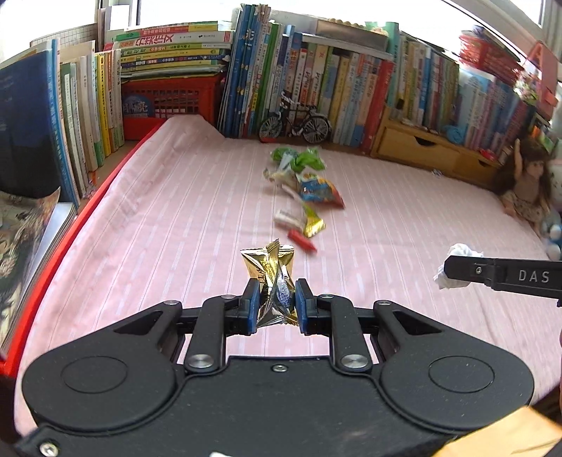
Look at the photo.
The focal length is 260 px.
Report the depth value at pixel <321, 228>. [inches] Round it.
~14 in.
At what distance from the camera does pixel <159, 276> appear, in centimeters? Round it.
~27 cm.
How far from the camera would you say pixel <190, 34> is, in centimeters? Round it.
~40 cm.
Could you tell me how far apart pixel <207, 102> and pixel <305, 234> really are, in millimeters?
~345 mm.
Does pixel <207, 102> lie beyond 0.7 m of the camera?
Nope.
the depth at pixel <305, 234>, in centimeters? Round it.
~35 cm.
